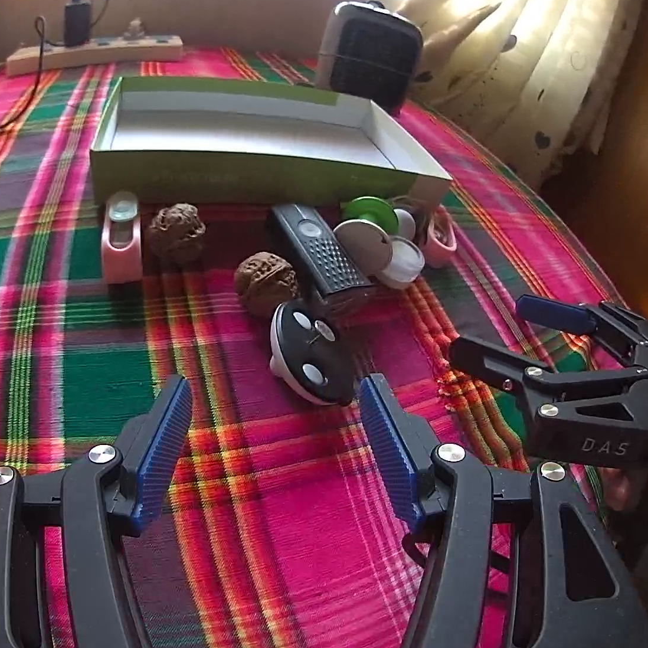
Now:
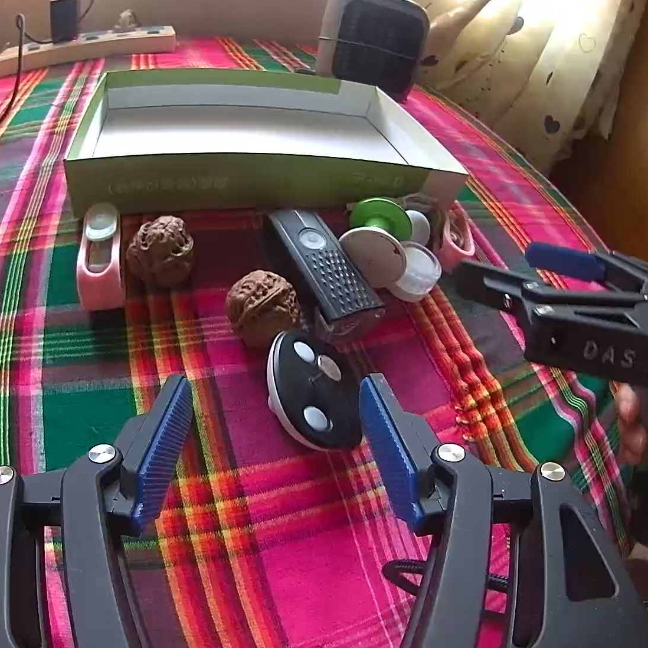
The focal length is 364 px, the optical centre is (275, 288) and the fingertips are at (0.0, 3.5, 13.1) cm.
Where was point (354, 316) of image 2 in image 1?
[346, 292]
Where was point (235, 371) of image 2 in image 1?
[241, 339]
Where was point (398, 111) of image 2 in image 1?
[391, 124]
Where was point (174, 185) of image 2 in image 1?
[187, 179]
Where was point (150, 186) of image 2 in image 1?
[165, 179]
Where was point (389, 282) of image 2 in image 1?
[377, 270]
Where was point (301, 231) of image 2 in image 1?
[300, 221]
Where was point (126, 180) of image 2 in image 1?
[144, 172]
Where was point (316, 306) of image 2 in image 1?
[313, 282]
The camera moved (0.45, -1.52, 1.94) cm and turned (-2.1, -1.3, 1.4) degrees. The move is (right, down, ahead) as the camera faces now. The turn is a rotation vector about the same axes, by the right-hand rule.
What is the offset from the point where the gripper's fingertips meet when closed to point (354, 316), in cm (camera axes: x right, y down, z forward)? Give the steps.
Match in image 1: (346, 292)
Lens distortion: small
Without the rotation = (346, 292) rotated by (2.1, 1.3, -1.4) degrees = (355, 277)
Parallax in y = 277 - 316 = -39 px
Pixels from centre = 277 - 288 = -11 px
Depth = (focal length * move down - pixels from centre * move ahead) / parallax = (364 * (-1.52) - (-11) * 1.94) / (-39) = (-553.28 - (-21.34)) / (-39) = -531.94 / (-39) = 13.6 cm
Right of the camera = (x - centre x) * depth / focal length = (354 - 275) * 13.6 / 364 = 3.0 cm
Down from the camera = (y - centre y) * depth / focal length = (316 - 288) * 13.6 / 364 = 1.0 cm
From the fingertips = (right, down, depth) - fingertips = (3.0, 1.0, 13.6) - (0.0, 3.5, 13.1) = (3.0, -2.5, 0.5) cm
Between the fingers? no
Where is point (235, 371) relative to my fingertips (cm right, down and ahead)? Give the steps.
Match in image 1: (241, 339)
Lens distortion: small
Without the rotation = (241, 339) rotated by (2.1, 1.3, -1.4) degrees = (251, 326)
Parallax in y = 326 - 371 = -45 px
Pixels from centre = 326 - 288 = 38 px
Depth = (focal length * move down - pixels from centre * move ahead) / parallax = (364 * (-1.52) - 38 * 1.94) / (-45) = (-553.28 - 73.72) / (-45) = -627 / (-45) = 13.9 cm
Right of the camera = (x - centre x) * depth / focal length = (235 - 275) * 13.9 / 364 = -1.5 cm
Down from the camera = (y - centre y) * depth / focal length = (371 - 288) * 13.9 / 364 = 3.2 cm
From the fingertips = (right, down, depth) - fingertips = (-1.5, 3.2, 13.9) - (0.0, 3.5, 13.1) = (-1.5, -0.3, 0.8) cm
Between the fingers? maybe
